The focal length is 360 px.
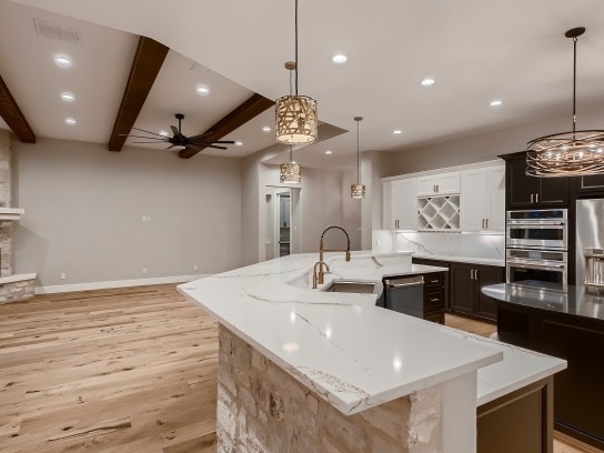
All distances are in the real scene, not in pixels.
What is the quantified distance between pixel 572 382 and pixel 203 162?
8330mm

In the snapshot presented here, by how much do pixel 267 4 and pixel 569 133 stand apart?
2209 mm

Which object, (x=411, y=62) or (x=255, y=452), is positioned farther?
(x=411, y=62)

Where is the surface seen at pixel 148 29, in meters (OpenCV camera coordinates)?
(-1.19, -1.53, 2.83)

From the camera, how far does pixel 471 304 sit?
527 centimetres

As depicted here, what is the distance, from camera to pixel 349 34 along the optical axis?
9.39 feet

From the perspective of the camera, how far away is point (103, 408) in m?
2.82

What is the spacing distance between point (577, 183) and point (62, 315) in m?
7.36

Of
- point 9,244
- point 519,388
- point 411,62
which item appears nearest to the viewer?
point 519,388

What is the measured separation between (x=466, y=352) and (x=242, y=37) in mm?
2875

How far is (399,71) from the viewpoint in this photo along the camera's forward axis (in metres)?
3.53

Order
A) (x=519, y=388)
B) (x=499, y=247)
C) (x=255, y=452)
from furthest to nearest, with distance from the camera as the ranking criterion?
(x=499, y=247) → (x=255, y=452) → (x=519, y=388)

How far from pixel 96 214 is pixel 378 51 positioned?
7.04 meters

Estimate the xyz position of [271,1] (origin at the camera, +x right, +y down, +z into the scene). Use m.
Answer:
(-0.20, -1.53, 2.44)

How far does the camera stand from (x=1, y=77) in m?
4.24

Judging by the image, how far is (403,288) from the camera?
3.92 m

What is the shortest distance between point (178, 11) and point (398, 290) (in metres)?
3.22

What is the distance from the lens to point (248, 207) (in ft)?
29.8

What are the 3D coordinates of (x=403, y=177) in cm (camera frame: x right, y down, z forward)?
(193, -93, 669)

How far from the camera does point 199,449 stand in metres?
2.30

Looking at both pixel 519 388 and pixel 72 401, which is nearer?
pixel 519 388

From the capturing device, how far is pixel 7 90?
181 inches
